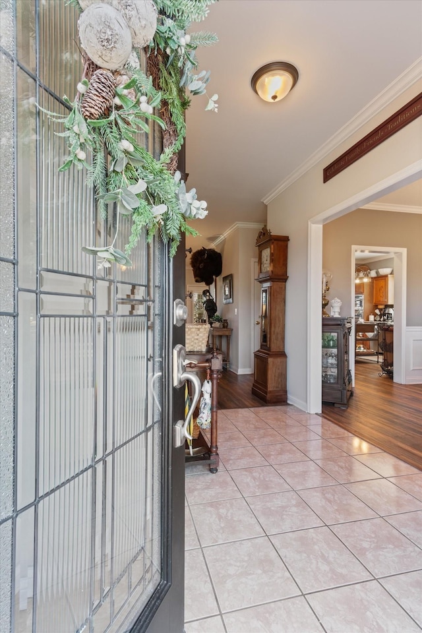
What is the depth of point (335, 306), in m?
4.531
